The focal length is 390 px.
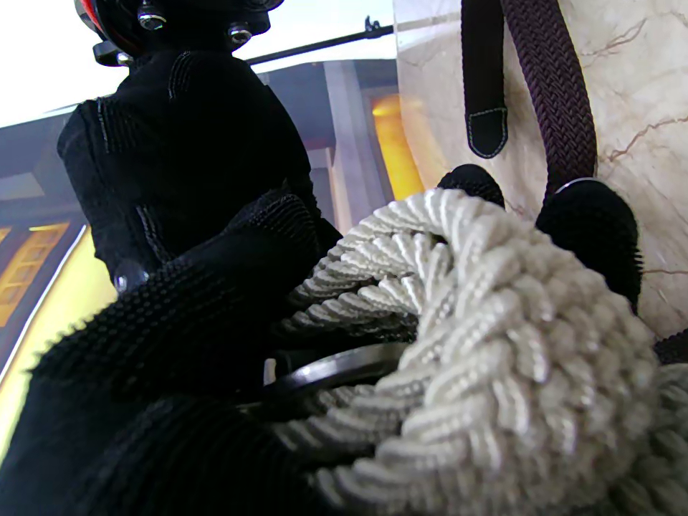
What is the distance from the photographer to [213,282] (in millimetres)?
75

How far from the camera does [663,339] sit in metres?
0.174

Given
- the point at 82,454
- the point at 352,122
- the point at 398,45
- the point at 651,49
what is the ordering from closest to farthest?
the point at 82,454
the point at 651,49
the point at 398,45
the point at 352,122

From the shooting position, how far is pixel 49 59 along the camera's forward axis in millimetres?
922

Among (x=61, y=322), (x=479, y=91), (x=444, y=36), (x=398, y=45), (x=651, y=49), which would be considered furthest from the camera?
(x=398, y=45)

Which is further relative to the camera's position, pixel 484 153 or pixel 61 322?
pixel 61 322

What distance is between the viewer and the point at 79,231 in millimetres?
744

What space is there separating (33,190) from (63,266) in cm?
27.5

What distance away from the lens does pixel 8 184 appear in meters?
0.865

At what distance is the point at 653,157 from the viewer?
16.2 centimetres

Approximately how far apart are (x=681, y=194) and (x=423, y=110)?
0.500 m

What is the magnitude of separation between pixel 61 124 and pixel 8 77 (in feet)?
0.426

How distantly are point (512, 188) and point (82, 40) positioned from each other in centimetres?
100.4

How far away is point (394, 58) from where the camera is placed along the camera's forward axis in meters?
0.935

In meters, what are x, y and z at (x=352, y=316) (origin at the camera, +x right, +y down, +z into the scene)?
(0.002, 0.012, 0.080)

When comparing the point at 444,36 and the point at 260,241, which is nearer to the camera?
the point at 260,241

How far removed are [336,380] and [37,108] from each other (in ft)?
4.006

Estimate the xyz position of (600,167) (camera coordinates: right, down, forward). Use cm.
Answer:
(13.6, -4.8, 19.9)

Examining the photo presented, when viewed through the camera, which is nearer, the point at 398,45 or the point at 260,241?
the point at 260,241

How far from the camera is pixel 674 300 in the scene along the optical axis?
0.535ft

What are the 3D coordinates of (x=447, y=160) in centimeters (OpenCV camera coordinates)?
(14.2, -13.2, 52.9)

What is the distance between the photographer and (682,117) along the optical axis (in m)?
0.143

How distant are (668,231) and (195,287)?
191mm
